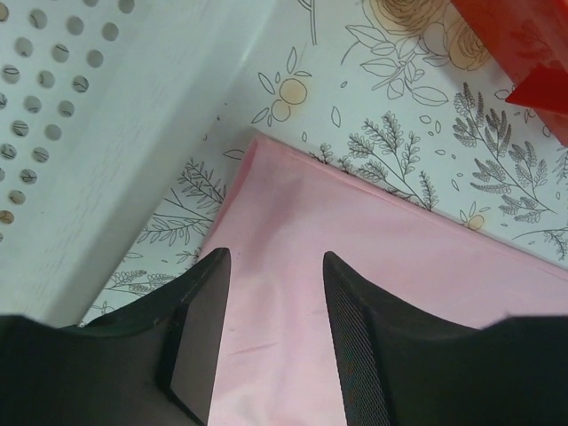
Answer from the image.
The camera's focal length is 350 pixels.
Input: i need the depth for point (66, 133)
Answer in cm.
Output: 14.8 cm
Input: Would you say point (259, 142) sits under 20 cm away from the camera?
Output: Yes
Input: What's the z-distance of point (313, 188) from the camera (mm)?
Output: 181 mm
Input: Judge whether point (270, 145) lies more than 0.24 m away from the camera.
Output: No
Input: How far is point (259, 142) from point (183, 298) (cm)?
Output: 9.5 cm
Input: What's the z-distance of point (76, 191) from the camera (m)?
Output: 0.161 m
